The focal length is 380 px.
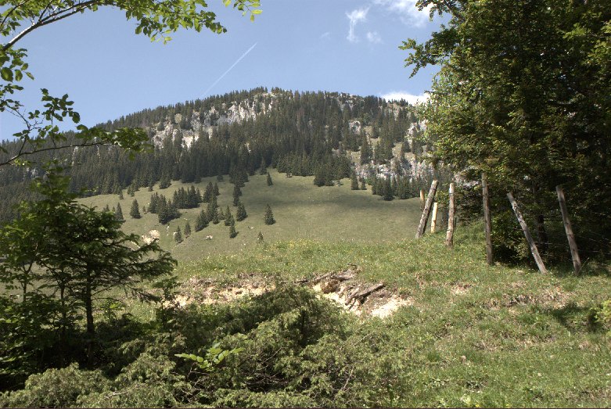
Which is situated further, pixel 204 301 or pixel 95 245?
pixel 204 301

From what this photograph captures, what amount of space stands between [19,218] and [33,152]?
1.40 metres

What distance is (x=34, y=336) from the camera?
670 centimetres

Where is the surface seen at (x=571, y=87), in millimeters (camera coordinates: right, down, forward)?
(10655, -4701, 15031)

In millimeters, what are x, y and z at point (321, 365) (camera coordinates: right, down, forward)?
(269, 2639, 6145)

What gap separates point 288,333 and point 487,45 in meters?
14.3

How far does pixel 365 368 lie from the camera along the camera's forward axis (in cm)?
621

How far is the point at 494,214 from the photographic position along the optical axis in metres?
19.7

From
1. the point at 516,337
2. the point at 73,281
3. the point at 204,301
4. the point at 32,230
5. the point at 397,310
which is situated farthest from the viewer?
the point at 204,301

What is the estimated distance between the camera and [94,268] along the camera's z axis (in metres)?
7.11

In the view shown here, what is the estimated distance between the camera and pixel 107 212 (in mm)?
7094

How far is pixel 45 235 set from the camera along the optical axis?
678cm

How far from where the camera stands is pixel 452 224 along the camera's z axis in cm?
2139

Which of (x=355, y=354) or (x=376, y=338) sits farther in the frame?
(x=376, y=338)

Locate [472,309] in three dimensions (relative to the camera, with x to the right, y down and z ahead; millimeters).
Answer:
(5399, 3381, 12102)

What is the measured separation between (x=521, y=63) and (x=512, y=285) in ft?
29.4

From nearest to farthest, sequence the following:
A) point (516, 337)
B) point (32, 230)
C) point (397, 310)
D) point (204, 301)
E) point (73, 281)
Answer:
point (32, 230) < point (73, 281) < point (516, 337) < point (397, 310) < point (204, 301)

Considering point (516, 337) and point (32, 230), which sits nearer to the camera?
point (32, 230)

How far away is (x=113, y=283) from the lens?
7484 millimetres

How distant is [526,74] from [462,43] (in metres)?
3.71

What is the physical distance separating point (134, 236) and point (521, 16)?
1644 centimetres

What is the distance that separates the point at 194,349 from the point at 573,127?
16088 mm

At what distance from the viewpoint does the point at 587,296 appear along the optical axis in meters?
11.5
